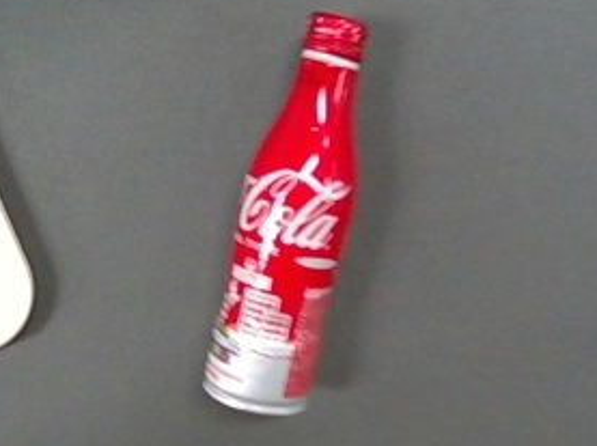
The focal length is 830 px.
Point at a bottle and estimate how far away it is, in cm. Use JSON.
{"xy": [300, 184], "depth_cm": 37.2}
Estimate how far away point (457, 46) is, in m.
0.405
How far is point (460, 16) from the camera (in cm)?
40.2
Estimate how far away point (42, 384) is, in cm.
44.5
